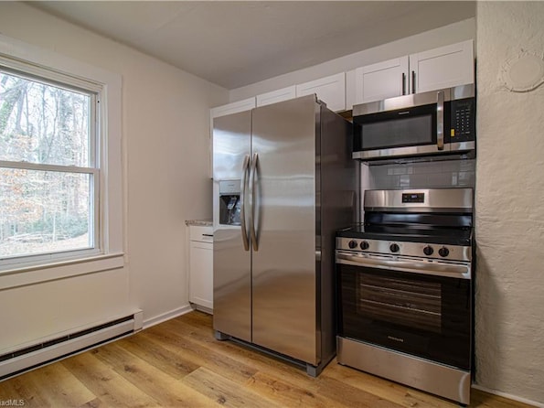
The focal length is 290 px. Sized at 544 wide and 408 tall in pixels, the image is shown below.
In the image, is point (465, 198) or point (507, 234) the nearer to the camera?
point (507, 234)

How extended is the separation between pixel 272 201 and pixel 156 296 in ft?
5.30

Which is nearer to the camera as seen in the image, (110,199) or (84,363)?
(84,363)

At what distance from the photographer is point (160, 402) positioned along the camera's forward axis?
5.41ft

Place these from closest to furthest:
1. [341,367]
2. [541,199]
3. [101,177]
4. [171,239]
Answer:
[541,199]
[341,367]
[101,177]
[171,239]

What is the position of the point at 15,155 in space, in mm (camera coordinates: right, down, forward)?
(-1747, -327, 1996)

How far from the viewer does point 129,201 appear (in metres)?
2.59

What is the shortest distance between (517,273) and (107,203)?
2.90m

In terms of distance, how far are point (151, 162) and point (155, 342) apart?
1.58 metres

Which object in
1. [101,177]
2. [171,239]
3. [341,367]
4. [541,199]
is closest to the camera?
[541,199]

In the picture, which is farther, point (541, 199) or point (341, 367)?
point (341, 367)

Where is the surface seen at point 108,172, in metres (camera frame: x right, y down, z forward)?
(-1.36, -0.26, 2.43)

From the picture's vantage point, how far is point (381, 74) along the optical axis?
2.17 meters

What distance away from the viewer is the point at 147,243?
2726 mm

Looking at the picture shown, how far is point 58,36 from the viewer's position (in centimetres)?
216

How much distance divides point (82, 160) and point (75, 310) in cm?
117

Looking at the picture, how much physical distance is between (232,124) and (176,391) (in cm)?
184

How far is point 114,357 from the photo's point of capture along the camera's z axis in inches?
84.5

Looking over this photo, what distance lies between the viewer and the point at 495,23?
1.63 meters

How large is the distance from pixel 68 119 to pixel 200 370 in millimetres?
2118

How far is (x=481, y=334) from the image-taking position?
1.71 m

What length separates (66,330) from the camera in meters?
2.17

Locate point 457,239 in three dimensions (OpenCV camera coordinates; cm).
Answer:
(103, 19, 158)
